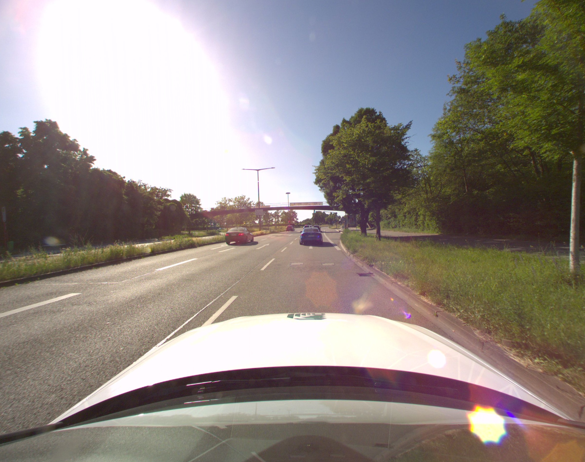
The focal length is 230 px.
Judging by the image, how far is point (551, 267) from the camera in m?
4.55

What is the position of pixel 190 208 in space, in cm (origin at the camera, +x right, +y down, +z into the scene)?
(-2990, -671, 6996)

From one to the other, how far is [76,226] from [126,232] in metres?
9.18

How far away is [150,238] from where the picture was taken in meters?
42.2

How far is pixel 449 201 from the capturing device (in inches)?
850

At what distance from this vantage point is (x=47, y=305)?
202 inches

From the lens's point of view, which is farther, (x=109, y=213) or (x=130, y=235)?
(x=130, y=235)

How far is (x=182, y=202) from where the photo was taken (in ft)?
211

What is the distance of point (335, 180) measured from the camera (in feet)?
68.4

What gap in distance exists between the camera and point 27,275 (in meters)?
7.45

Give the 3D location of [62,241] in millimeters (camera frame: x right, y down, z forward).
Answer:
(-26404, 1151, 28218)

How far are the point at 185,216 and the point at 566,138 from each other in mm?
55236

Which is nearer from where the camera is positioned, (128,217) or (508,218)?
(508,218)

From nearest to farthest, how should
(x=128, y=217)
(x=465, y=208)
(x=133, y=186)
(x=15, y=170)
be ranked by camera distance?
(x=465, y=208), (x=15, y=170), (x=128, y=217), (x=133, y=186)

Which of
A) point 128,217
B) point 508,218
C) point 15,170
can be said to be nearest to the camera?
point 508,218

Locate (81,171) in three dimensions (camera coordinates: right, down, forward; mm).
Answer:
(-27053, -7645, 31141)

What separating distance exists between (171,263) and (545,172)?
71.2 ft

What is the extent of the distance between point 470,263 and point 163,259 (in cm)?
1276

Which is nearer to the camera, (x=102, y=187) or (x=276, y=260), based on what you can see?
(x=276, y=260)

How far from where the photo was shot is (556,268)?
14.6 ft

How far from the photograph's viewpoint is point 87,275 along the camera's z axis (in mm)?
8236

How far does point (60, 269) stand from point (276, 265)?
24.2 feet

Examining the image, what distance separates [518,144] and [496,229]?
571 inches
